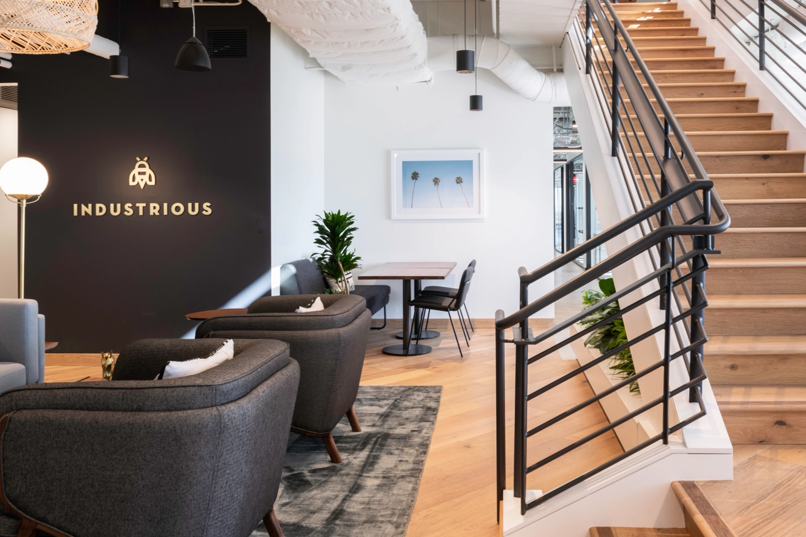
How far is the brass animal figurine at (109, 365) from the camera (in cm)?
306.6
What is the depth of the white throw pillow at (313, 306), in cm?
335.5
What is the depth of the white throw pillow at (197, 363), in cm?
211.1
